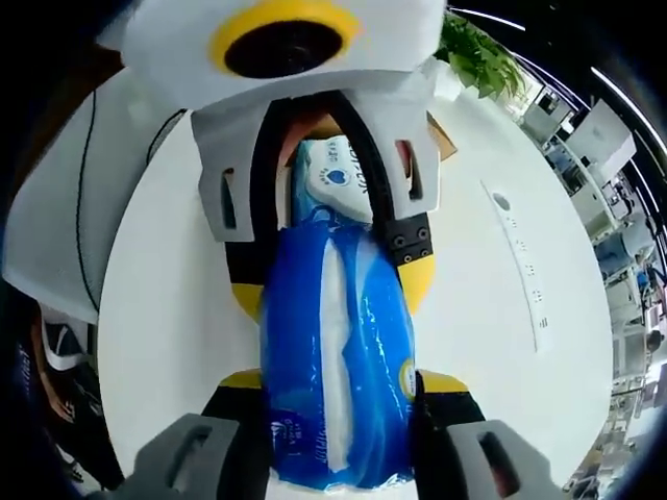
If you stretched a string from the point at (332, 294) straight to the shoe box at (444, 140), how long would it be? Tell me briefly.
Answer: Estimated: 25.1 centimeters.
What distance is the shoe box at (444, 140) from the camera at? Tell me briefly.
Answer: Looks like 21.8 centimeters.
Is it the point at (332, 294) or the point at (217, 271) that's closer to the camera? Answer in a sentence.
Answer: The point at (332, 294) sits closer.
